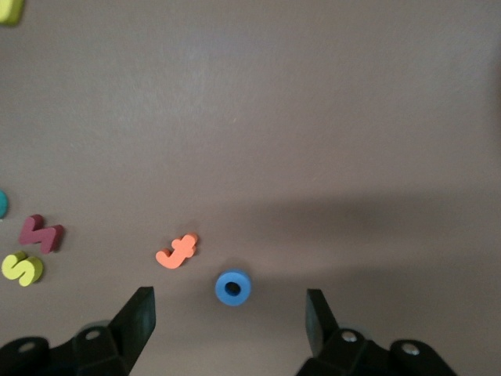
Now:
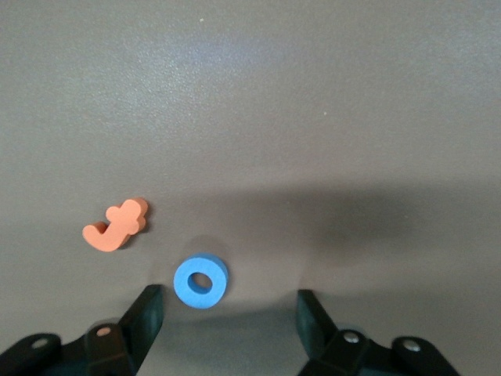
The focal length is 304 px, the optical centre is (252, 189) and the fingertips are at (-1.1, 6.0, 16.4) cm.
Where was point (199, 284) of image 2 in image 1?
[232, 290]
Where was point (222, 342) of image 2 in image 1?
[247, 329]
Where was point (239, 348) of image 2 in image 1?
[259, 331]
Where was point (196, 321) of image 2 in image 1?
[230, 315]
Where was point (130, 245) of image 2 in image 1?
[187, 264]
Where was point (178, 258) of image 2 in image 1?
[218, 272]
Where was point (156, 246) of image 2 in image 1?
[204, 264]
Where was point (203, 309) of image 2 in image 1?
[235, 306]
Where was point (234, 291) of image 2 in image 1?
[255, 293]
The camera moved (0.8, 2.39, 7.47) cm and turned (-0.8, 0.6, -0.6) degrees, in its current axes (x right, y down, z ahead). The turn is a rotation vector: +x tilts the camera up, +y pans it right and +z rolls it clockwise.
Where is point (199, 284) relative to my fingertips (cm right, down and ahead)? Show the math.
In image 1: (232, 290)
Lens distortion: small
Corrected for the turn = (232, 290) rotated by (0.8, -0.6, 0.6) degrees = (228, 285)
Parallax in x = 228 - 199 = 29 px
Pixels from centre = 228 - 252 = -24 px
Depth = (focal length × move right - pixels from centre × move ahead) / parallax = (304 × 0.8 - (-24) × 7.47) / 29 = (243.2 - (-179.28)) / 29 = 422.48 / 29 = 14.6 cm
Right of the camera = (x - centre x) × depth / focal length = (199 - 252) × 14.6 / 304 = -2.5 cm
Down from the camera = (y - centre y) × depth / focal length = (284 - 189) × 14.6 / 304 = 4.6 cm
From the fingertips = (right, down, depth) - fingertips = (-2.5, 4.6, 14.6) - (-1.1, 6.0, 16.4) = (-1.4, -1.4, -1.8) cm
Between the fingers? maybe
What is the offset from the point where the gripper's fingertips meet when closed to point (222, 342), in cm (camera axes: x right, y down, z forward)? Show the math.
In image 1: (247, 329)
Lens distortion: small
Corrected for the turn = (247, 329) rotated by (0.8, -0.6, 0.6) degrees = (242, 324)
Parallax in x = 242 - 222 = 20 px
Pixels from centre = 242 - 252 = -10 px
Depth = (focal length × move right - pixels from centre × move ahead) / parallax = (304 × 0.8 - (-10) × 7.47) / 20 = (243.2 - (-74.7)) / 20 = 317.9 / 20 = 15.9 cm
Right of the camera = (x - centre x) × depth / focal length = (222 - 252) × 15.9 / 304 = -1.6 cm
Down from the camera = (y - centre y) × depth / focal length = (342 - 189) × 15.9 / 304 = 8.0 cm
From the fingertips = (right, down, depth) - fingertips = (-1.6, 8.0, 15.9) - (-1.1, 6.0, 16.4) = (-0.5, 2.0, -0.5) cm
Between the fingers? no
